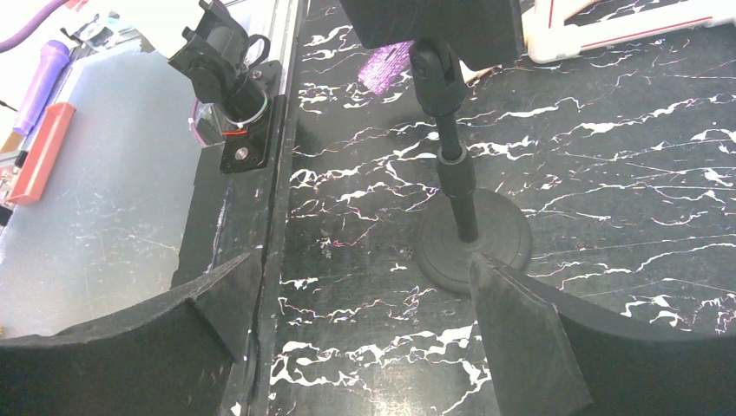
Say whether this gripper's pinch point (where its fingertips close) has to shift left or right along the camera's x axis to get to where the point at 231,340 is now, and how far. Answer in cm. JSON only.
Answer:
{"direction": "left", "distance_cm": 4.2}

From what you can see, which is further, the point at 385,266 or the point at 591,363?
the point at 385,266

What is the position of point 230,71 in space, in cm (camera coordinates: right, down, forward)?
(-16.0, -16.3, 43.4)

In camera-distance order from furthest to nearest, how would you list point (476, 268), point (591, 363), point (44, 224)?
point (44, 224)
point (476, 268)
point (591, 363)

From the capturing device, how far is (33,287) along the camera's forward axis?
53.0cm

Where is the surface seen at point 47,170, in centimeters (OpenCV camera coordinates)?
(-55.9, -7.3, 64.7)

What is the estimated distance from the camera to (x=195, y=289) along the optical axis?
10.1 centimetres

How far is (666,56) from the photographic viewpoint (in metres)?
0.385

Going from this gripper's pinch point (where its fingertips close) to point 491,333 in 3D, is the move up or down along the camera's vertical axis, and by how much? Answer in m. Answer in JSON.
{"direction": "down", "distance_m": 0.021}

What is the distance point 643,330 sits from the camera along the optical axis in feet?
0.228

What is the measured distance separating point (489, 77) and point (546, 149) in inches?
4.75

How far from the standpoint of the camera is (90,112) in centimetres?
70.1

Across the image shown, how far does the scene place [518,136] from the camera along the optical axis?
397 millimetres

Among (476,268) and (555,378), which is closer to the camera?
(555,378)

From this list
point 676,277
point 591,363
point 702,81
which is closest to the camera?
point 591,363

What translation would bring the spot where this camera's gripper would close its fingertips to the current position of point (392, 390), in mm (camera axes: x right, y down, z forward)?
(23, 135, 174)

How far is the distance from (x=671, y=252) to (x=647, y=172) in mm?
77

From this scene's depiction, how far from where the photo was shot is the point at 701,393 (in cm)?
5.0

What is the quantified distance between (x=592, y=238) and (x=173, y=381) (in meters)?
0.344

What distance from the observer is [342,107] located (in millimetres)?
498

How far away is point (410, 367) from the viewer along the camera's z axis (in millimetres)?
328

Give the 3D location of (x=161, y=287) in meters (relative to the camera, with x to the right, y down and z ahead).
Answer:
(-0.251, 0.091, 0.453)

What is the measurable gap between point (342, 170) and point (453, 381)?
0.844ft

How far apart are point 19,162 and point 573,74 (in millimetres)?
878

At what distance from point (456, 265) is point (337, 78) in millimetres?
323

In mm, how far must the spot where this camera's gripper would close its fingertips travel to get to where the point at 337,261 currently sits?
252

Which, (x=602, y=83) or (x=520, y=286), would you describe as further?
(x=602, y=83)
